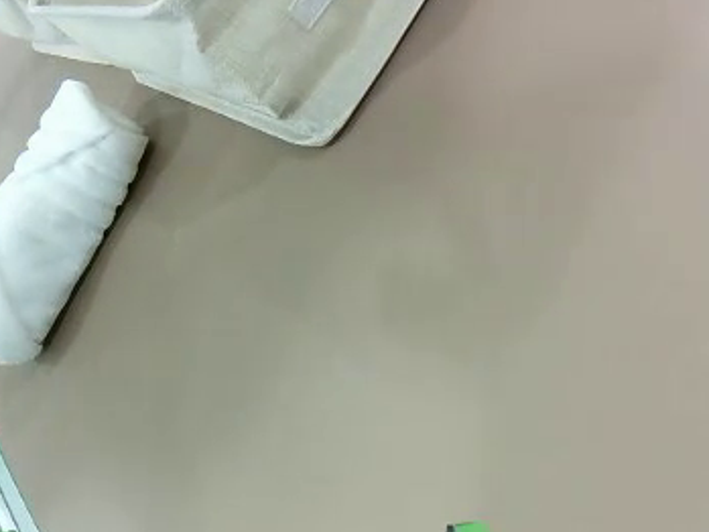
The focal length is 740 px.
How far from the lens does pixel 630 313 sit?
284 millimetres

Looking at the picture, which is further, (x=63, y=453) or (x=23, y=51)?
(x=23, y=51)

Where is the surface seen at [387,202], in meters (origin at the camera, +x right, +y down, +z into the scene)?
(0.017, -0.033, 0.381)

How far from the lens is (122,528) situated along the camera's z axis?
0.415 metres

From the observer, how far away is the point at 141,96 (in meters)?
0.585

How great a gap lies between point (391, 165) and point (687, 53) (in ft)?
0.536

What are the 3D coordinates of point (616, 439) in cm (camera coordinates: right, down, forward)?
(10.2, 6.4, 26.8)

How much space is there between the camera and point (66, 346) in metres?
0.524

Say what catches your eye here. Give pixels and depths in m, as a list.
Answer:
- white towel (45, 222): 0.496 m

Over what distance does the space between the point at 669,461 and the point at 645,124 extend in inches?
5.68

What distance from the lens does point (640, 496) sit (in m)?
0.254

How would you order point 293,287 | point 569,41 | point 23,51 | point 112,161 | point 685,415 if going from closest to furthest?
point 685,415
point 569,41
point 293,287
point 112,161
point 23,51

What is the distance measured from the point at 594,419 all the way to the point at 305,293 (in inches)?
6.81

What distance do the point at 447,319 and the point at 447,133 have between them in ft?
0.326

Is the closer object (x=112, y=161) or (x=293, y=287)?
(x=293, y=287)

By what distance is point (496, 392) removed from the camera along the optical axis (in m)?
0.307

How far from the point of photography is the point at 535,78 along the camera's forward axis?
1.154 ft

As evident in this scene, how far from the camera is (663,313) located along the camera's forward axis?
0.905 ft
